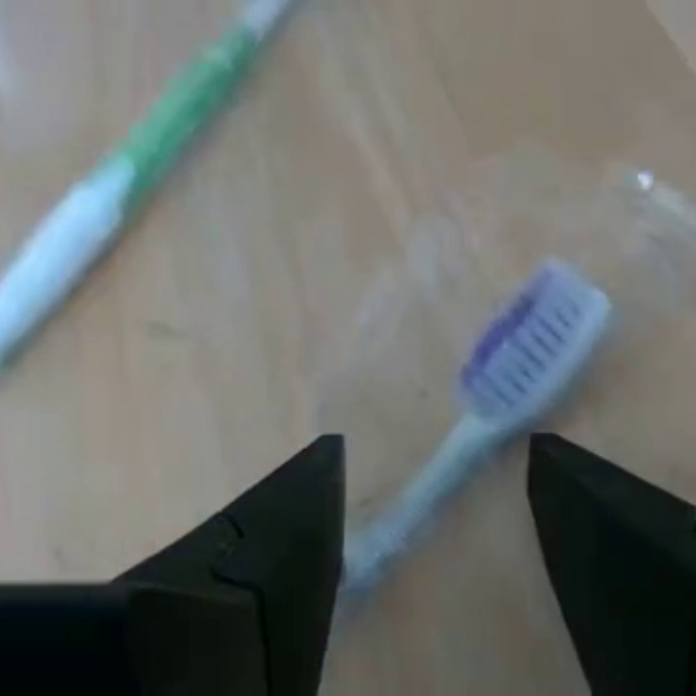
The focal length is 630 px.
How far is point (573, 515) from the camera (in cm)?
8.8
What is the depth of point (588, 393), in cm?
10.8
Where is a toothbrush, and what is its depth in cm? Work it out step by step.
Location: (76, 232)
Opposite edges: (97, 168), (140, 204)
Span in the image = sqrt((140 - 97)^2 + (204 - 168)^2) = 56 px
Actual span ≈ 1.4 cm
Depth = focal length * actual span / span in the image = 630 * 1.4 / 56 = 15.8 cm
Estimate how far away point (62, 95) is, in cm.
18.6
